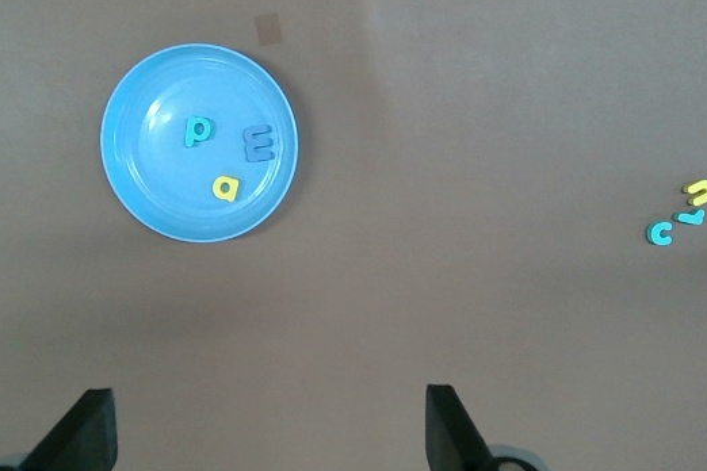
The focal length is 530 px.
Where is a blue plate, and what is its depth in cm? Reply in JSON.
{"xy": [198, 131], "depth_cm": 54.0}
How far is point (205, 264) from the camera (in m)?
0.566
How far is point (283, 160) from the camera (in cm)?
53.7
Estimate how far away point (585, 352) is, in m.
0.569
